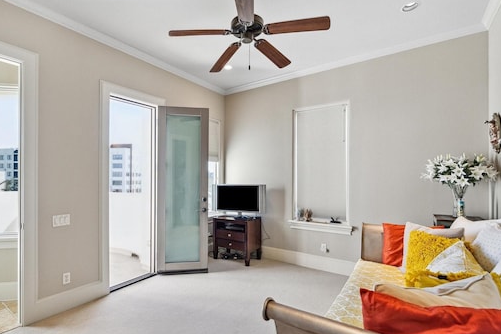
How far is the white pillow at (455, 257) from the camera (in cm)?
177.5
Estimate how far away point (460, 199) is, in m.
2.797
